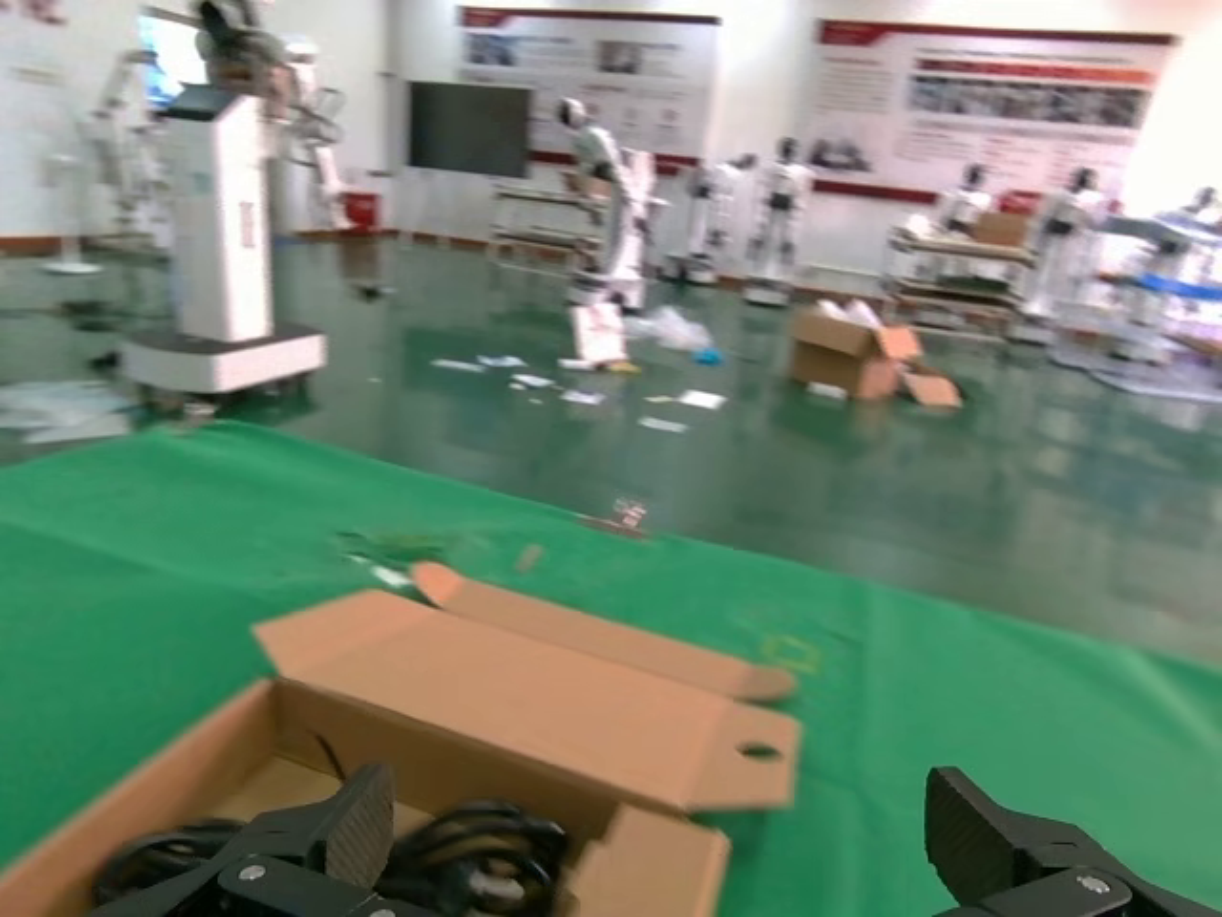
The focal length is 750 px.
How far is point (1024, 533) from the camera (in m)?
2.74
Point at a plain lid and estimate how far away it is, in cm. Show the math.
Position in the image: (659, 740)
Endpoints: (275, 620), (792, 784)
Span in the image = √((792 − 275)² + (784 − 620)²) = 542 px
True span ≈ 32.0 cm
Distance = focal length × true span / span in the image = 750 × 32.0 / 542 = 44.3 cm
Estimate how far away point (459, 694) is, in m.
0.43
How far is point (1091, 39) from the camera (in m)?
4.90
